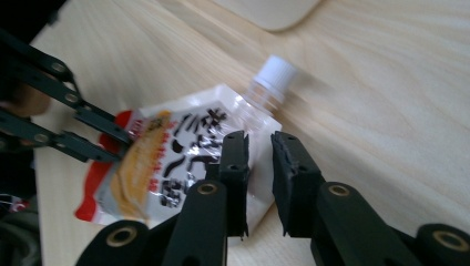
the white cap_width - 18 mm
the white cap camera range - 130 mm
